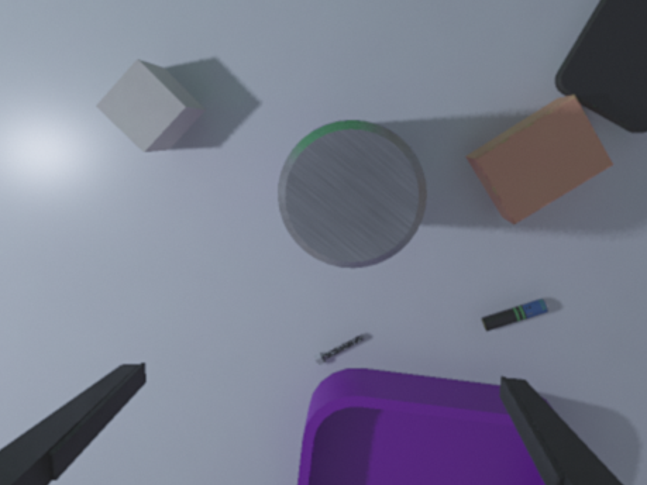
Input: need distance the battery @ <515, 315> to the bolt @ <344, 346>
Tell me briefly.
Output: 121mm or so.
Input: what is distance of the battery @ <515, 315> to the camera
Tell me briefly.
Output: Depth: 331mm.
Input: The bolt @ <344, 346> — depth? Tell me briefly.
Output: Estimated at 351mm.
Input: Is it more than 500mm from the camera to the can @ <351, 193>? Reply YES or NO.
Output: NO.
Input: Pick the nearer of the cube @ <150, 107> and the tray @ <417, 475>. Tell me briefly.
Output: Looks like the cube.
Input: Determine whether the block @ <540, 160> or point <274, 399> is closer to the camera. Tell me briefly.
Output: Closer: the block @ <540, 160>
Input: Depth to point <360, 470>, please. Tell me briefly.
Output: Looks like 375mm.
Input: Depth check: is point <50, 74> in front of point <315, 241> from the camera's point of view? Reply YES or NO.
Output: NO.
